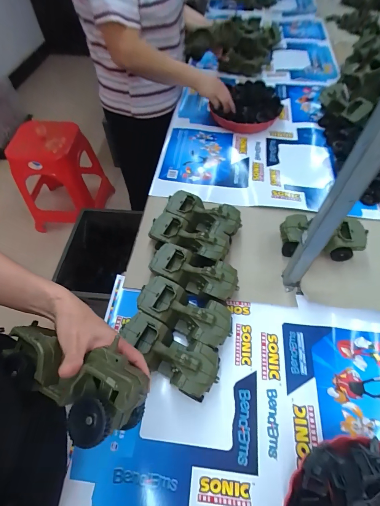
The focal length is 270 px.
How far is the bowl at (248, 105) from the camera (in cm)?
94.0
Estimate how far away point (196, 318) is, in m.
0.488
